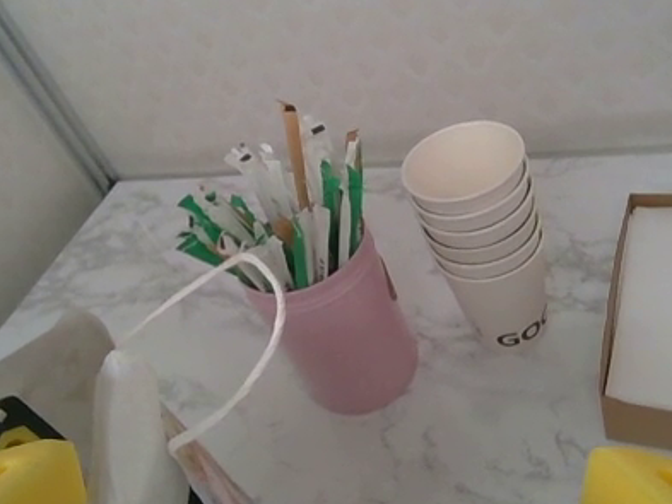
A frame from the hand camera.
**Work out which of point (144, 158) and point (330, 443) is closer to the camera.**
point (330, 443)

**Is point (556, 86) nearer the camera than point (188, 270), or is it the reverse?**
point (556, 86)

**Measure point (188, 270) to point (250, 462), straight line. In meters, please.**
~0.292 m

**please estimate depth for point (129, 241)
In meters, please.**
~0.905 m

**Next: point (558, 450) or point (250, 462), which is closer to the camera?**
point (558, 450)

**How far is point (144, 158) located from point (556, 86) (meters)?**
~0.621 m

